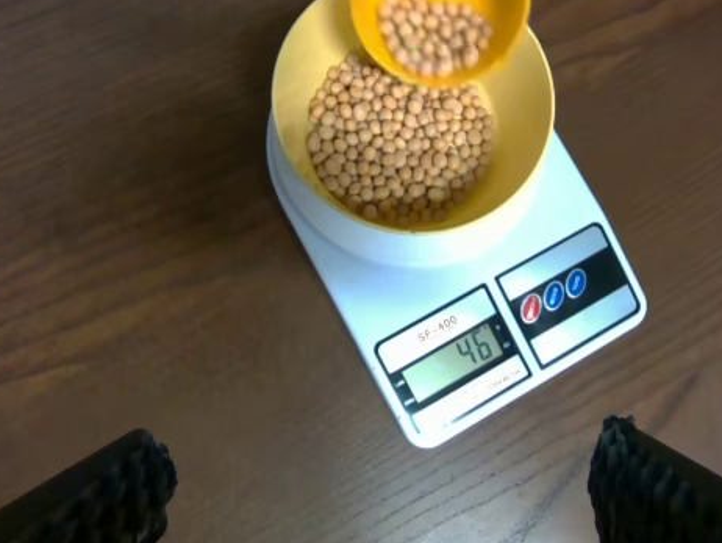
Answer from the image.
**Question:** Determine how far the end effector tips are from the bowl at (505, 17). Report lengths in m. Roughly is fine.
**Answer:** 0.20 m

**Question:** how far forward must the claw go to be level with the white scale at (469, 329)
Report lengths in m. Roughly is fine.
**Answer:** 0.15 m

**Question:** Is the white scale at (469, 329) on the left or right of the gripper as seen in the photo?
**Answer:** right

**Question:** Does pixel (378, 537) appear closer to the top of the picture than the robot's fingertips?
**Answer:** no

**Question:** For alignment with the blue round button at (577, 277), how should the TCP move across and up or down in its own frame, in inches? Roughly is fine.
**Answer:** 4 in to the right, 2 in down

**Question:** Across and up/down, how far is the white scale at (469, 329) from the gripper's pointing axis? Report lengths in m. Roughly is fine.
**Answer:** 0.05 m to the right, 0.07 m down

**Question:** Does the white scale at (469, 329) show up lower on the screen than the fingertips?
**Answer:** no

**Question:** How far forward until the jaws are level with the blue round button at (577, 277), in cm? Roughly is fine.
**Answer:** 17 cm

